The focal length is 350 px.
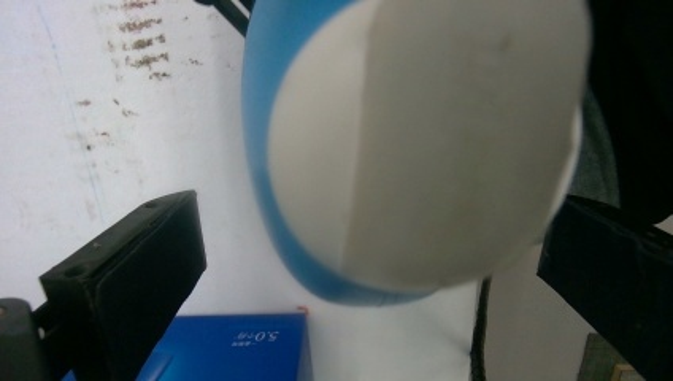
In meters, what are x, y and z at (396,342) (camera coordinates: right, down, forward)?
(0.051, 0.131, 0.298)

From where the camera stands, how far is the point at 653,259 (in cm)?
6.4

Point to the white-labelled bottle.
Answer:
(421, 143)

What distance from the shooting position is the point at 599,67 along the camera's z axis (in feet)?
1.05

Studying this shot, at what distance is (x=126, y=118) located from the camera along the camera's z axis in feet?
0.80

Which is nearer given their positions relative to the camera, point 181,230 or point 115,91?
point 181,230

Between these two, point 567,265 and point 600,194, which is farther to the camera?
point 600,194

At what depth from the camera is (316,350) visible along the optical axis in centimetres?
30.1

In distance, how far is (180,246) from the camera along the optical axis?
0.08 m

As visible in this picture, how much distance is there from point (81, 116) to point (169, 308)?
0.23 m

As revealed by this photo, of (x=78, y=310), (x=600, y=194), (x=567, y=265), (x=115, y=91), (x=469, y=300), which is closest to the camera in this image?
(x=78, y=310)

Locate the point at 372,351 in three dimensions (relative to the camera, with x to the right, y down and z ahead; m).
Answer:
(0.031, 0.141, 0.301)

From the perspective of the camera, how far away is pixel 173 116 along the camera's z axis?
0.803ft

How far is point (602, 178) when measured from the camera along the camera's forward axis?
35.2 cm

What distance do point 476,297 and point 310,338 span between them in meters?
0.15

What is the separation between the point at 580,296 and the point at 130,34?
278mm

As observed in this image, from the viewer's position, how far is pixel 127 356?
0.07 meters

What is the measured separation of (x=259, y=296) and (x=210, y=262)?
49 mm
